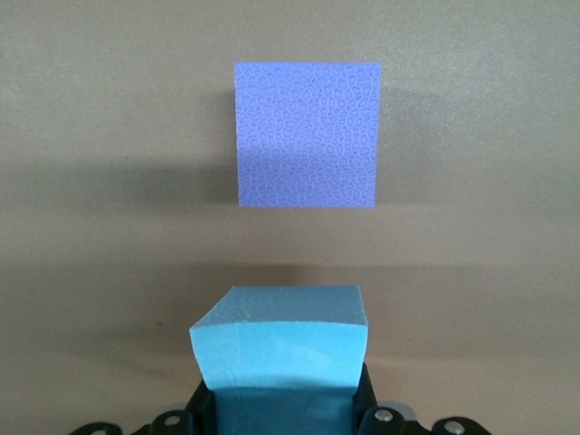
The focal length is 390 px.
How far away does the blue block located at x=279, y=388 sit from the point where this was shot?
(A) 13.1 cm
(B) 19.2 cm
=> A
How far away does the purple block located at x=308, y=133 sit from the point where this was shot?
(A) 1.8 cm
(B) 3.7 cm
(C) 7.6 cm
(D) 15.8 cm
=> D
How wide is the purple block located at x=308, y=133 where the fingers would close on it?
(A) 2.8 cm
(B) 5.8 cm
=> B
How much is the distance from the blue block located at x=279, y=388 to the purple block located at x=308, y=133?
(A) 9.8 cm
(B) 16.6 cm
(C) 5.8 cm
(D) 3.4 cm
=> A
